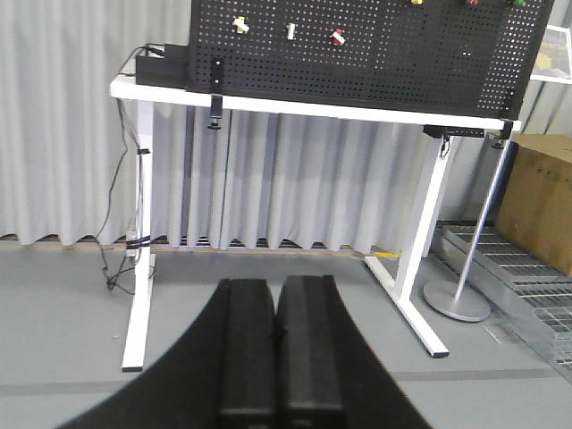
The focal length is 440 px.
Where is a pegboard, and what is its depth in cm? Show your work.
Pixel: (451, 57)
Endpoints: (190, 59), (534, 59)
Apparent size = 534 − 190 = 344 px
Physical size ≈ 98.1 cm
Depth = focal length × physical size / apparent size = 440 × 98.1 / 344 = 125.5 cm
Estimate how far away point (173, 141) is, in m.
1.858
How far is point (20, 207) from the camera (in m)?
1.826
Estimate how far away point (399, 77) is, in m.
1.225
